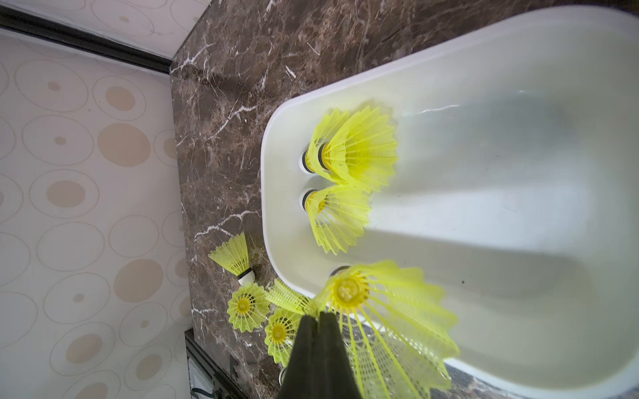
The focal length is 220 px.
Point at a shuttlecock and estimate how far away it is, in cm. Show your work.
Location: (229, 254)
Opposite edges: (225, 242), (250, 283)
Span in the image = sqrt((250 - 225)^2 + (283 - 242)^2) = 48 px
True span: about 7.7 cm
Depth = focal length * true span / span in the image = 220 * 7.7 / 48 = 35.3 cm
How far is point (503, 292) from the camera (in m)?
0.157
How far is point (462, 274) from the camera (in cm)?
17.4
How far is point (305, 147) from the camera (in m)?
0.246
